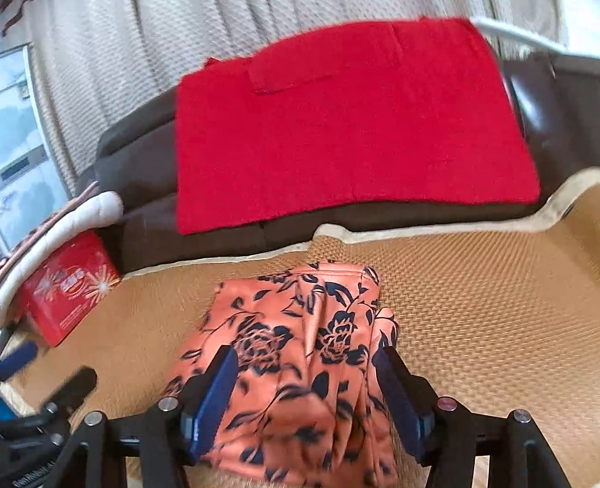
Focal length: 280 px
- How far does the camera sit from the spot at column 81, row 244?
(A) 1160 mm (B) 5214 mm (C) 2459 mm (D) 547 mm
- D
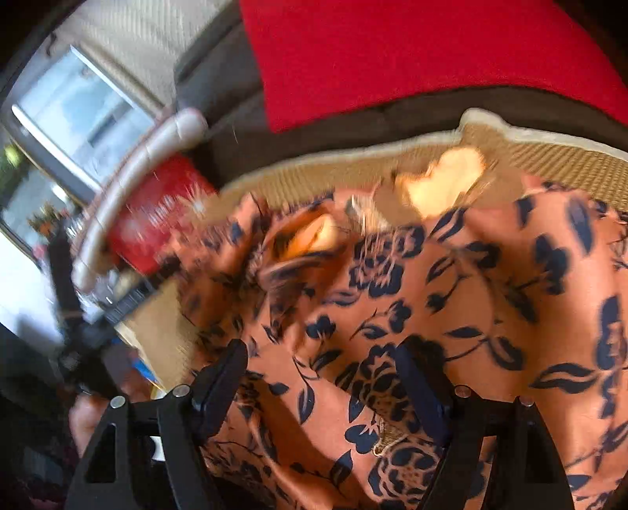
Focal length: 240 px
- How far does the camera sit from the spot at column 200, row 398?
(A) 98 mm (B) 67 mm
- B
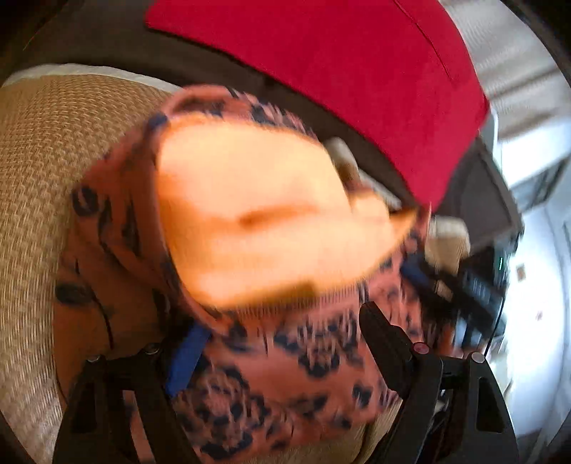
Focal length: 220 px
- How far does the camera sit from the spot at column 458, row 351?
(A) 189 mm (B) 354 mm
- A
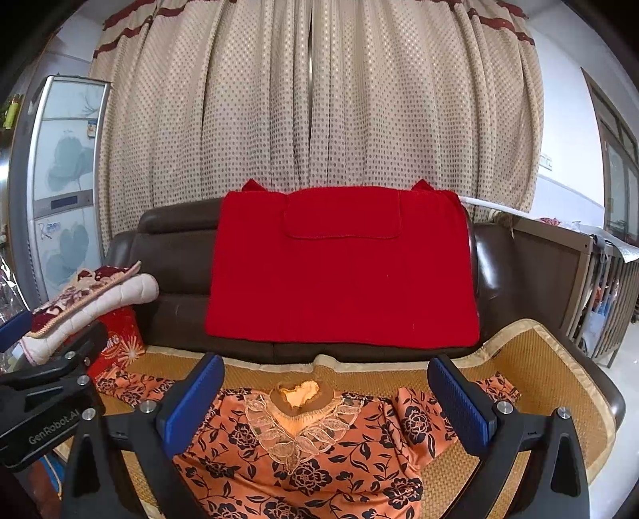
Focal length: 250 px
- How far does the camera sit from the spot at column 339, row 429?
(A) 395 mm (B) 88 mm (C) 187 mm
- A
